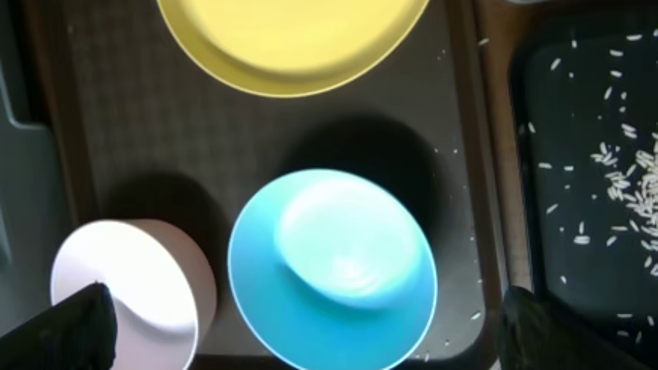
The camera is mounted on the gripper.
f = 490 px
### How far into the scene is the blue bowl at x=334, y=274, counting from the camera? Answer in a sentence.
Relative to the camera, the blue bowl at x=334, y=274 sits at a depth of 322 millimeters.

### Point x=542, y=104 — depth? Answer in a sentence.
The distance between the lens and point x=542, y=104 is 270 millimeters.

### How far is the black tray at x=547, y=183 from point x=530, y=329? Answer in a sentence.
The distance of the black tray at x=547, y=183 from point x=530, y=329 is about 205 millimeters.

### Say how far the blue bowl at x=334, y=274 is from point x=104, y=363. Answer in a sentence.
The segment joining the blue bowl at x=334, y=274 and point x=104, y=363 has a length of 228 millimeters.

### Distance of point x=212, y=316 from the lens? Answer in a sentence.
The distance between the camera and point x=212, y=316 comes out to 339 millimeters.

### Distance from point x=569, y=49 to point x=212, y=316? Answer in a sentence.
distance from point x=212, y=316 to point x=569, y=49 is roughly 275 millimeters

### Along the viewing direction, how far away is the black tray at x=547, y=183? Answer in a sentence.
The camera is separated from the black tray at x=547, y=183 by 277 millimeters.

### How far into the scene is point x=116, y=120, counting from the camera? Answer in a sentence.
Along the camera's viewing axis, point x=116, y=120 is 351 millimeters out.

